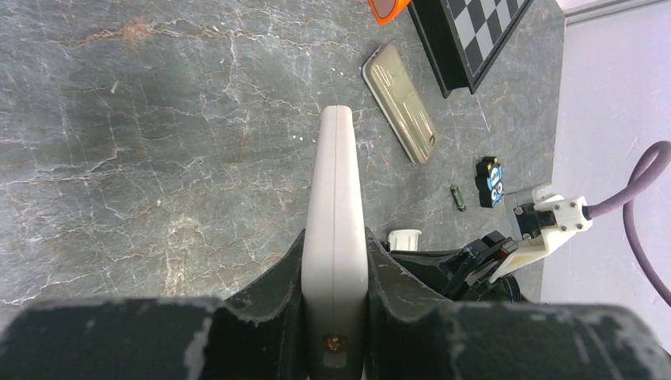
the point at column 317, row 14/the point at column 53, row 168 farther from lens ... The point at column 317, row 14.
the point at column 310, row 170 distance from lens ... 29.8 cm.
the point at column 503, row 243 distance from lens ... 28.1 cm.
